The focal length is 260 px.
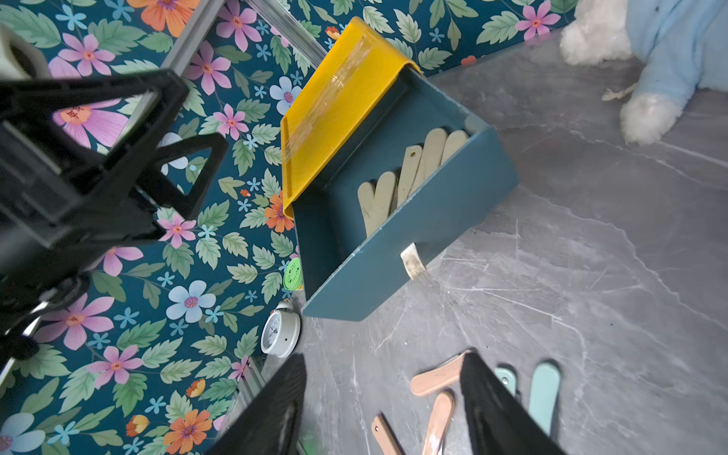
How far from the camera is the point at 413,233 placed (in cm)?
18.7

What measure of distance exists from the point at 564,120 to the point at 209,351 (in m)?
0.810

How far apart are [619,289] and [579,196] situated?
0.101 metres

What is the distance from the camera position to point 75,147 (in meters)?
0.123

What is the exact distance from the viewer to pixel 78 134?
1.430 ft

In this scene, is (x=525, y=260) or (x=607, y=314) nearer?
(x=607, y=314)

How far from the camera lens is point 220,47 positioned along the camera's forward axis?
0.551m

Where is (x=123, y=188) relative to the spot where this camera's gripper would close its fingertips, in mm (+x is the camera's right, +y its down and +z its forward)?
(-127, -66, 32)

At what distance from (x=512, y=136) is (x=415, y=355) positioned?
32.7 centimetres

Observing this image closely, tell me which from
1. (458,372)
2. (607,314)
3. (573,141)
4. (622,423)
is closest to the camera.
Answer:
(622,423)

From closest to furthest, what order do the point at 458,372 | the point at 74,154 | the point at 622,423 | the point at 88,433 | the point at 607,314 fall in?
the point at 74,154, the point at 622,423, the point at 607,314, the point at 458,372, the point at 88,433

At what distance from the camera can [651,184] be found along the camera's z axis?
10.07 inches

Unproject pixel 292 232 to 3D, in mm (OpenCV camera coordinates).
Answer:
(-226, 27, 698)

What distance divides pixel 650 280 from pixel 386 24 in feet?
1.802

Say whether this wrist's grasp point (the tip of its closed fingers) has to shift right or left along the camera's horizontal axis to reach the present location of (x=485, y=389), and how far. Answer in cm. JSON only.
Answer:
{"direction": "right", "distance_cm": 3.2}

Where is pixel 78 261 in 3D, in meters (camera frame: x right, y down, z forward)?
(-0.154, 0.019, 0.132)

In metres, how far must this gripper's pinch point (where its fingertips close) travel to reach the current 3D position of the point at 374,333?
0.341

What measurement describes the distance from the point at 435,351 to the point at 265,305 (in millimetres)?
503

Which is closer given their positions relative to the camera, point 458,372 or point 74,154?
point 74,154

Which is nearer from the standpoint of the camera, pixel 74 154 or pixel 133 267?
pixel 74 154

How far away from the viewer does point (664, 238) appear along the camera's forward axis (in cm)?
23.6

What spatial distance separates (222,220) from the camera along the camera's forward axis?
592mm

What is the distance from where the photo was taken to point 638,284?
236 mm

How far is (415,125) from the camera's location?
0.917 ft

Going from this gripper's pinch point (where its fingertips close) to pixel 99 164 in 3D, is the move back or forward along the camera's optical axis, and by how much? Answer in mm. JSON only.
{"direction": "forward", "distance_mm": 28}

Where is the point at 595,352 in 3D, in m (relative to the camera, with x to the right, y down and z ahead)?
(0.204, 0.114, 0.238)

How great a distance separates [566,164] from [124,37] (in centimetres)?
74.5
